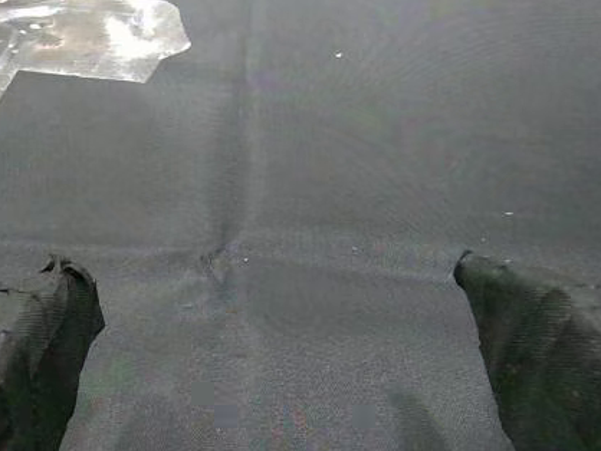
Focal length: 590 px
Out of pixel (260, 295) and pixel (580, 183), which one is the farther away?
pixel (580, 183)
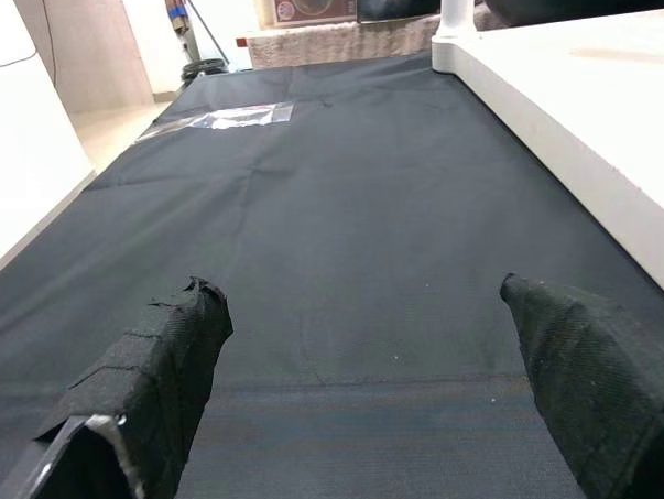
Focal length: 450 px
Out of pixel (632, 495) and pixel (211, 345), which one is the farther away?
pixel (211, 345)
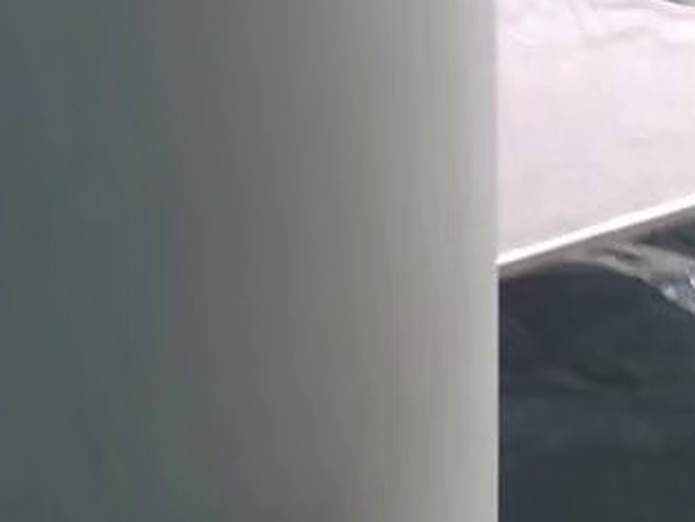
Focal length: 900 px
Out of pixel (616, 326) and pixel (127, 162), which one is the farther away?
pixel (616, 326)
